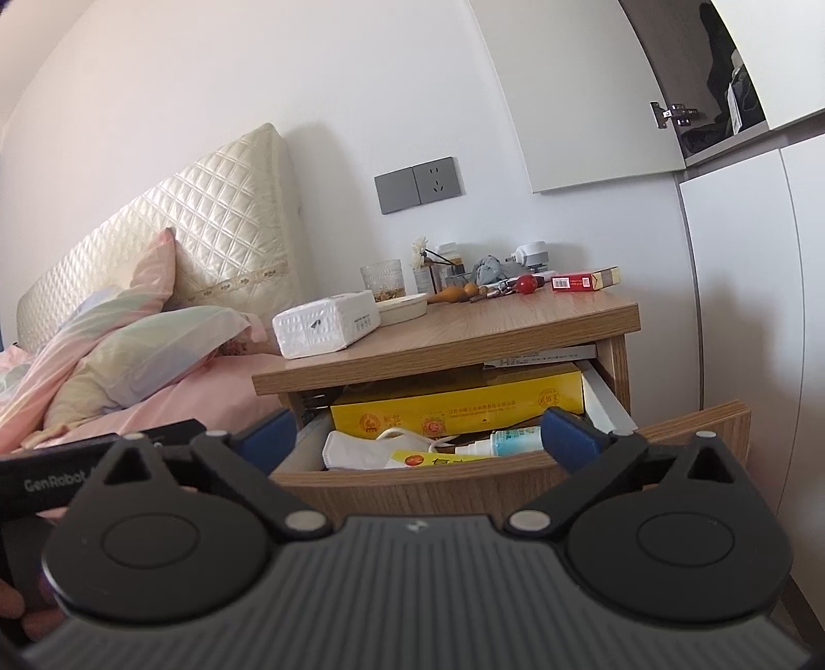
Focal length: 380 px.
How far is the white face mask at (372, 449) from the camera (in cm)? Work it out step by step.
Actual size: about 11.3 cm
Opposite edges: (321, 452), (436, 446)
Apparent size = sqrt((436 - 321)^2 + (452 - 446)^2) = 115 px
Depth = focal length * actual size / apparent size = 380 * 11.3 / 115 = 37.3 cm
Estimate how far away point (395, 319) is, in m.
0.557
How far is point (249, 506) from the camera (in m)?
0.060
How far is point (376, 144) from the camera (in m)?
0.767
